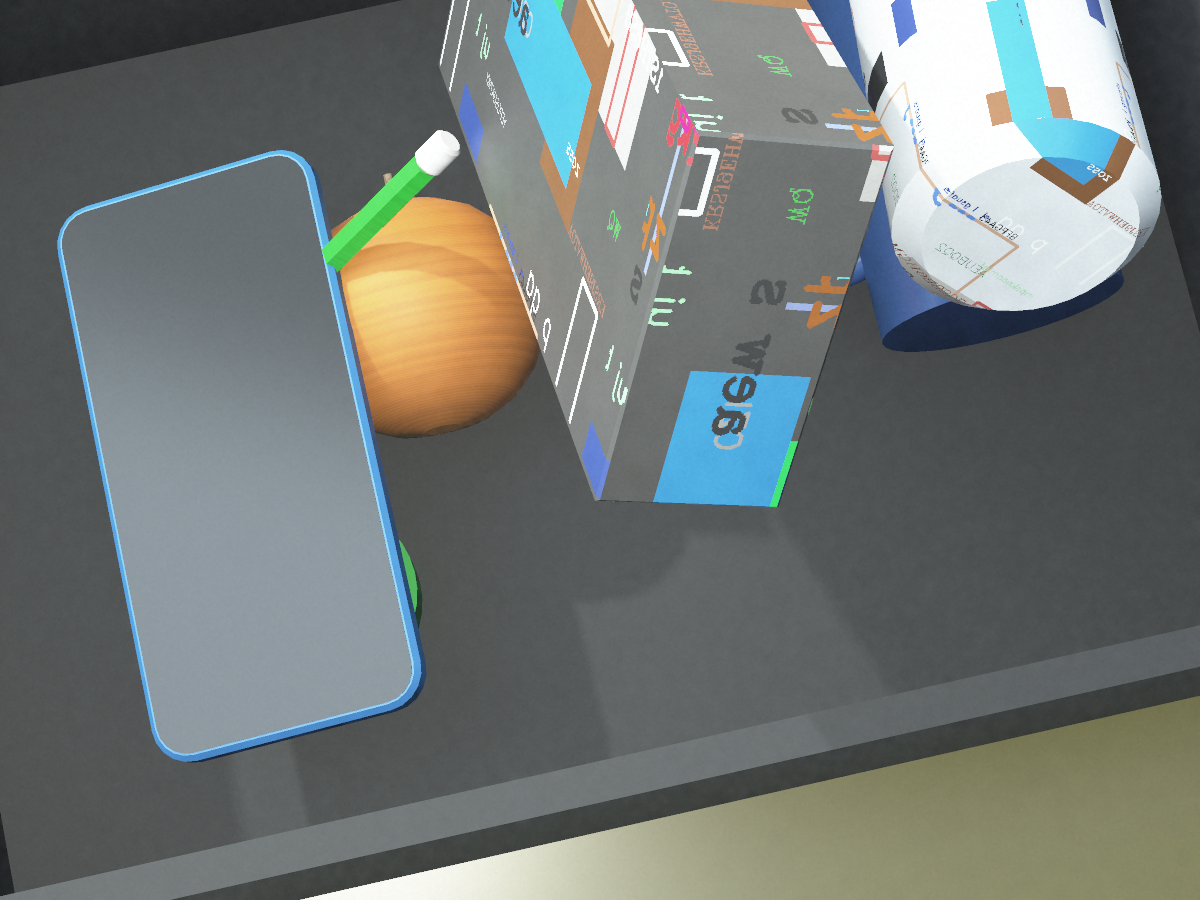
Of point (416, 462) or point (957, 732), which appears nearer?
point (957, 732)

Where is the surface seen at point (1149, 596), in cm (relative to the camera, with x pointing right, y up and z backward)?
(15.5, -4.1, -74.9)

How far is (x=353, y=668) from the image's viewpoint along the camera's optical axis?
0.678 metres

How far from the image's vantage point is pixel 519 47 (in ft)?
2.084

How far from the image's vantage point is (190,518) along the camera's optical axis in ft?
2.276

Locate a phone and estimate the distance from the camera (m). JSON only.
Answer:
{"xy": [239, 460], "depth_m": 0.694}

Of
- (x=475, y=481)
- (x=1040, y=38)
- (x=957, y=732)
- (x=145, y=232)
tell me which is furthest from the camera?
(x=475, y=481)

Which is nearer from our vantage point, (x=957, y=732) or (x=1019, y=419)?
(x=957, y=732)

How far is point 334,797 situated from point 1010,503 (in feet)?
0.681

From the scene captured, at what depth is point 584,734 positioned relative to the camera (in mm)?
742

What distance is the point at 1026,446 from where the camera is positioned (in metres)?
0.757

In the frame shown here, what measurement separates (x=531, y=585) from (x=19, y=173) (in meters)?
0.193

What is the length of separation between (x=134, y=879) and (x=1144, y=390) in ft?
1.055

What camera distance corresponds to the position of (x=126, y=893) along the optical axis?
0.619 metres

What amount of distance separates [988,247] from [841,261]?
7.3cm

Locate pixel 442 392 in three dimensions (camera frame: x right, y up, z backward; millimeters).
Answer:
(-42, 15, -705)

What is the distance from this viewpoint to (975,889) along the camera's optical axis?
2.414ft

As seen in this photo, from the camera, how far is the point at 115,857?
737 millimetres
